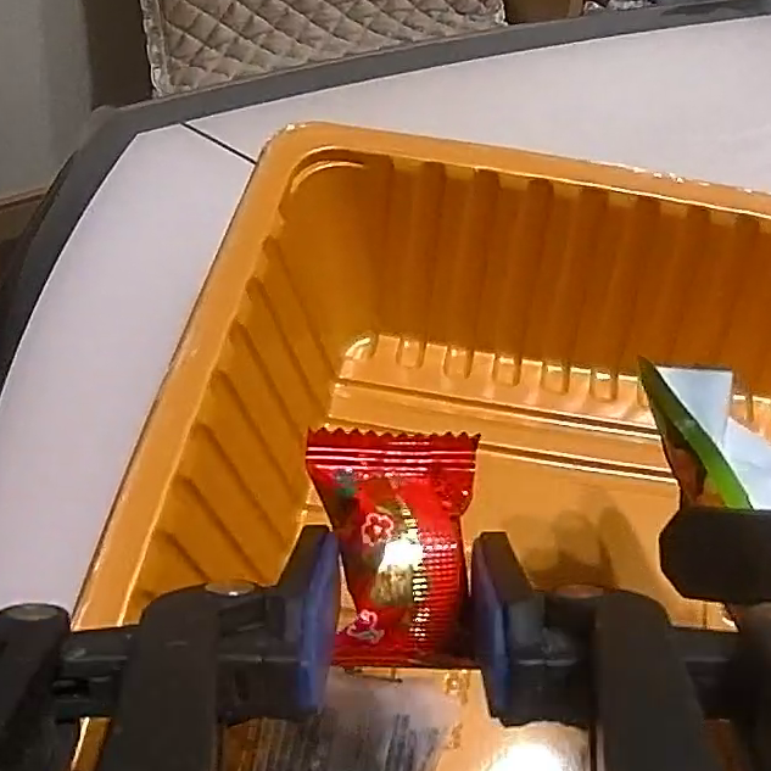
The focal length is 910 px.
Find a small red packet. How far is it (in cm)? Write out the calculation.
Pixel: (395, 495)
Edge pixels: (383, 664), (392, 434)
Apparent size = √((392 - 383)² + (664 - 434)²) = 230 px
Actual size ≈ 4.1 cm
Distance from the camera = focal length × actual size / apparent size = 910 × 4.1 / 230 = 16.2 cm
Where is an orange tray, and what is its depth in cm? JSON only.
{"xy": [387, 280], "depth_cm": 29.2}
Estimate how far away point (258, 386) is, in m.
0.238
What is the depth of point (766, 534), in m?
0.156
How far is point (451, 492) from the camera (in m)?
0.157
